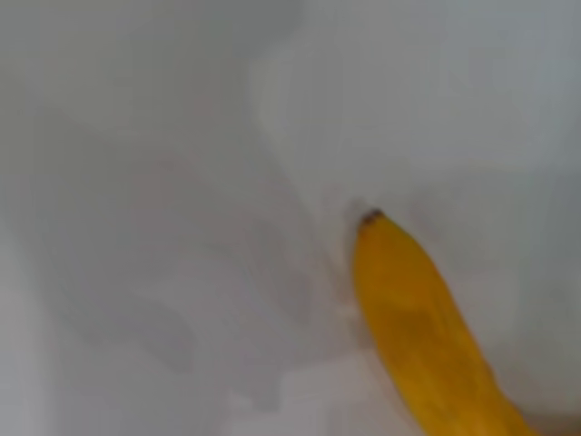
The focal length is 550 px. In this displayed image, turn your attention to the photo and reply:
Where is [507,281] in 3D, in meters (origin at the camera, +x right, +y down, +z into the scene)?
(0.122, 0.033, 0.304)

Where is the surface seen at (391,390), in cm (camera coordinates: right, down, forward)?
(5.4, 8.6, 28.0)

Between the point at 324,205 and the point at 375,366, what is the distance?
3.37 inches

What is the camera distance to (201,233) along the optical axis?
0.242 m

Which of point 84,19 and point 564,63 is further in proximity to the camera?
point 564,63

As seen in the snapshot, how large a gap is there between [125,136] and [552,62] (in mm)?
237

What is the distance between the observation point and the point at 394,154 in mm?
271

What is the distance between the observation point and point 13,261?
0.724ft

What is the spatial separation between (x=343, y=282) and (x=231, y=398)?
0.075m

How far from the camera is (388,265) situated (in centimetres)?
26.5

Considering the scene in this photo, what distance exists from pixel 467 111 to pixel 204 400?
19.3 cm

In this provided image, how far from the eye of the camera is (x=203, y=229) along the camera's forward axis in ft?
0.793

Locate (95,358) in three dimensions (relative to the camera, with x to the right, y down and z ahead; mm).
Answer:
(-79, 58, 233)

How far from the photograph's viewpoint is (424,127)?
0.278 metres

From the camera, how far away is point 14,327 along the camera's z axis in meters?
0.223

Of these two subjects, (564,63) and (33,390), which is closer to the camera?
(33,390)

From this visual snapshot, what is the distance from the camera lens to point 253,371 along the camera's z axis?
0.833 ft

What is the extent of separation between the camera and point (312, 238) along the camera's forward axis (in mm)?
261

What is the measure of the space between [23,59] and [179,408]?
0.157 metres

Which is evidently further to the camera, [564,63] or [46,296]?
[564,63]

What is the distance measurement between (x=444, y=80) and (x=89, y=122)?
0.567ft
